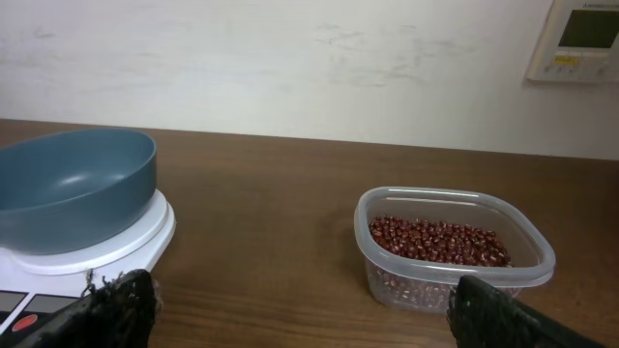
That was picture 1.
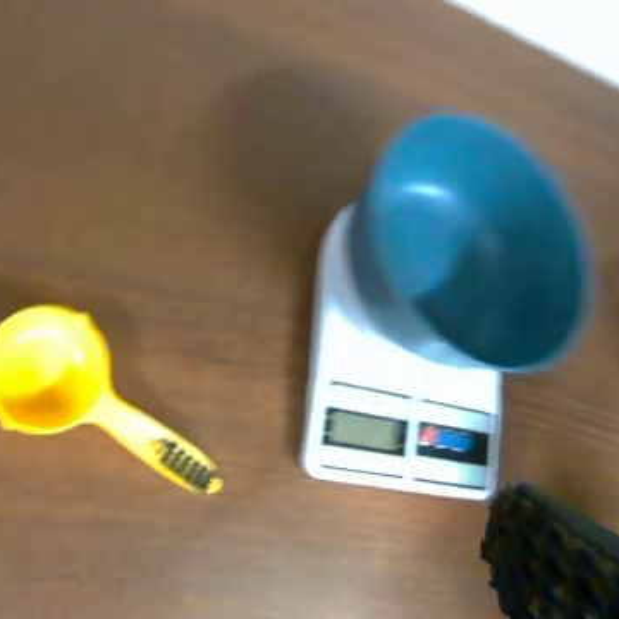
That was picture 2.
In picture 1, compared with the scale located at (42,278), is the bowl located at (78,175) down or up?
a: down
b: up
b: up
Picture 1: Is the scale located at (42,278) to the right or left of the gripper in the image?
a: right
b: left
b: left
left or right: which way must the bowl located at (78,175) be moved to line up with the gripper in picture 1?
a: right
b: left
a: right
